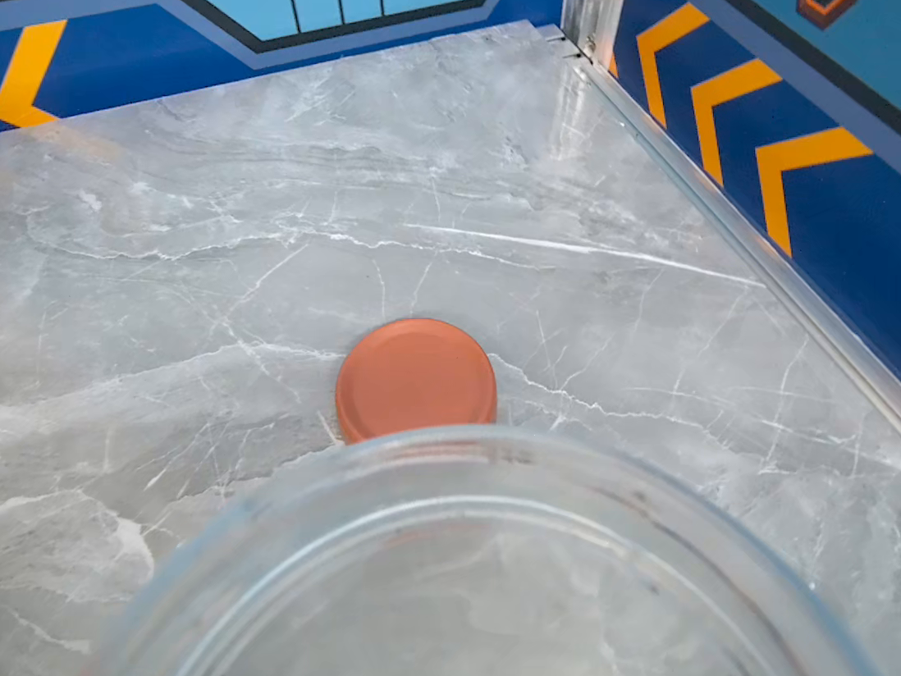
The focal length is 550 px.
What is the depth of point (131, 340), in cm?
31.2
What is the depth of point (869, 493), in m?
0.277
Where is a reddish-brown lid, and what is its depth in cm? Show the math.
Position in the image: (414, 376)
Opposite edges: (336, 387), (490, 365)
Apparent span = √((490 - 336)² + (387 - 365)²) = 156 px
Real span ≈ 7.9 cm
Distance = focal length × real span / apparent span = 550 × 7.9 / 156 = 27.9 cm
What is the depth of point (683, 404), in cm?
30.1
